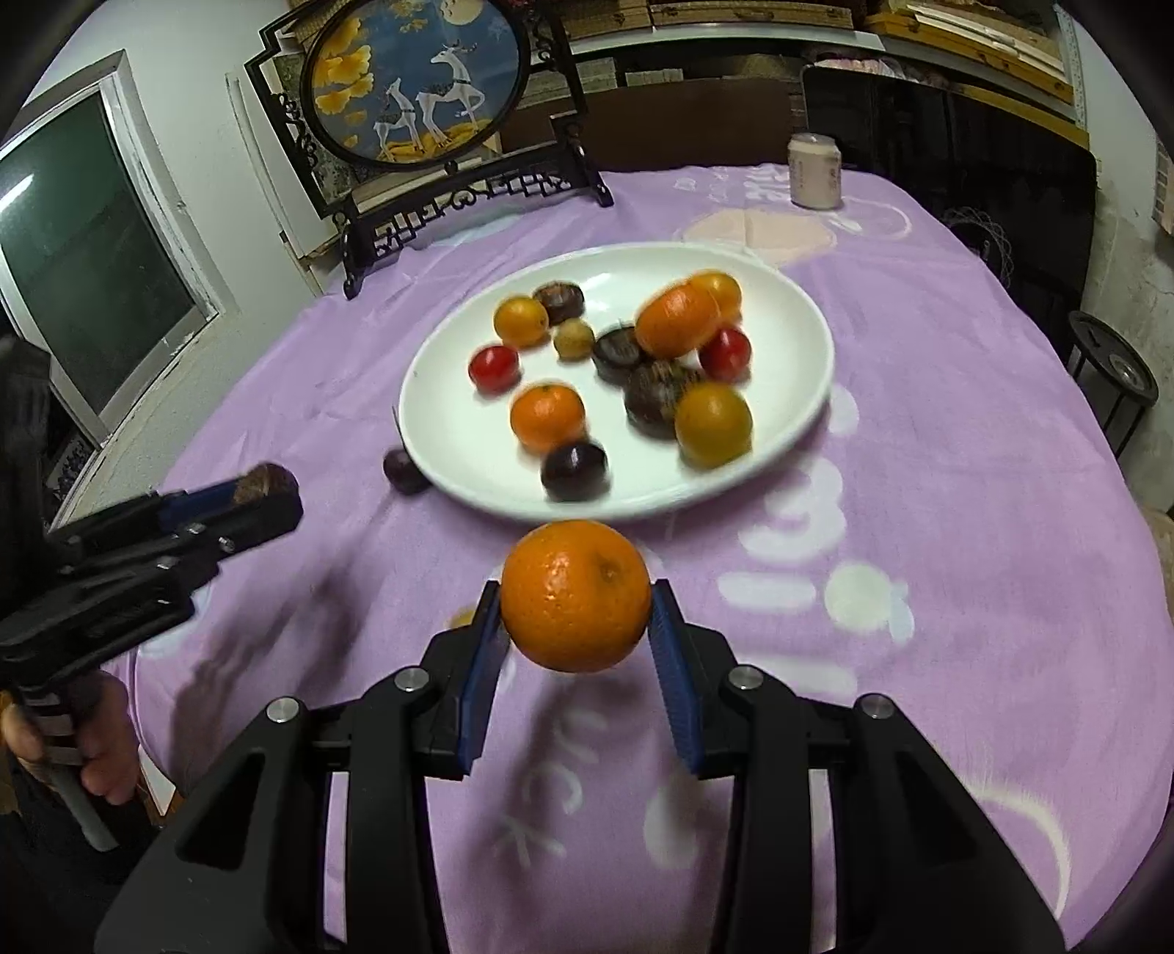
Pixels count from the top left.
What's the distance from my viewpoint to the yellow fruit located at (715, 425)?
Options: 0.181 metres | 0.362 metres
0.181 metres
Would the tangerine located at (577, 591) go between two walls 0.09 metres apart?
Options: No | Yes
Yes
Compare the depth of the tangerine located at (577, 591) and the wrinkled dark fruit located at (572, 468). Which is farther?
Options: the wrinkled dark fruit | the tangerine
the wrinkled dark fruit
